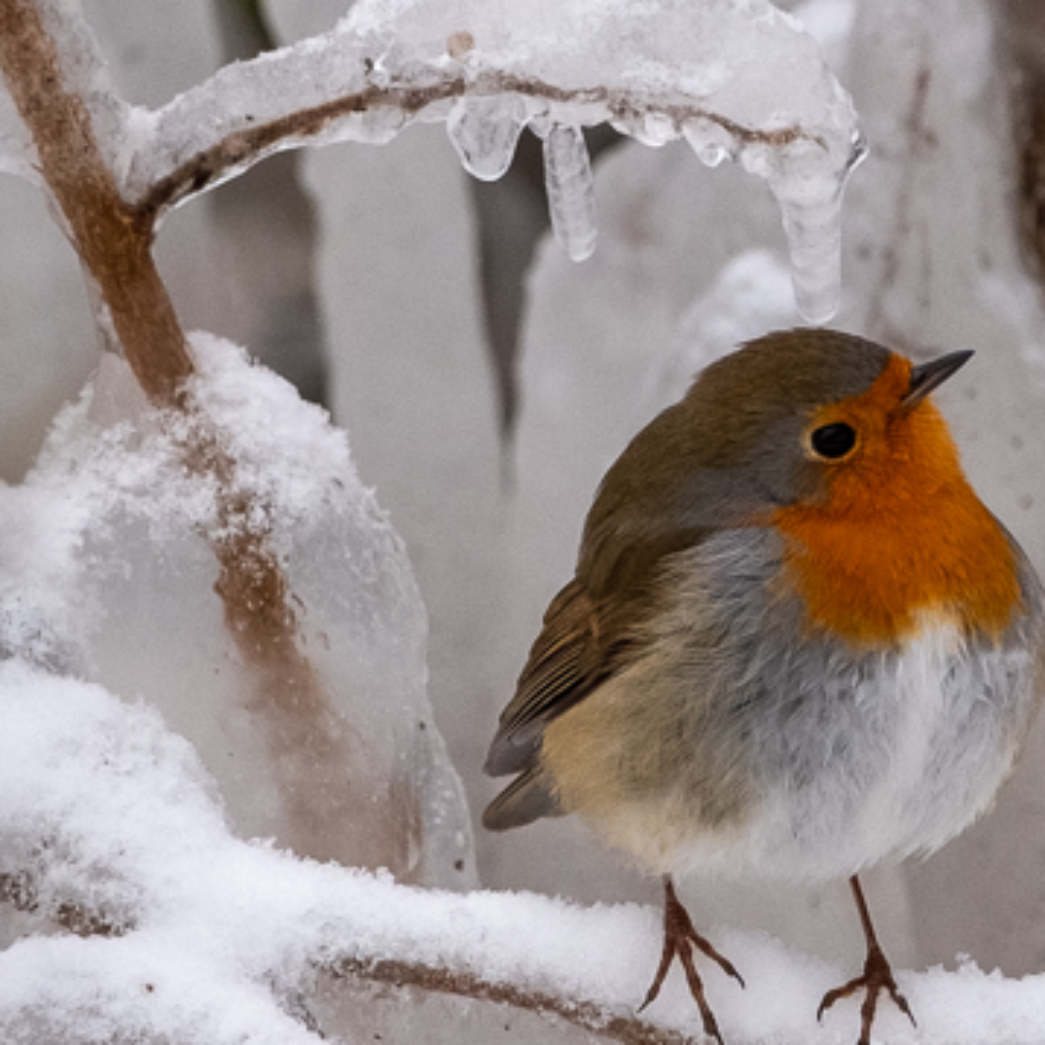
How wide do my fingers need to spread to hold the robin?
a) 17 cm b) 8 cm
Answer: b
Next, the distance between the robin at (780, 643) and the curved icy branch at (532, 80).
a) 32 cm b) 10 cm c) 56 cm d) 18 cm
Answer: b
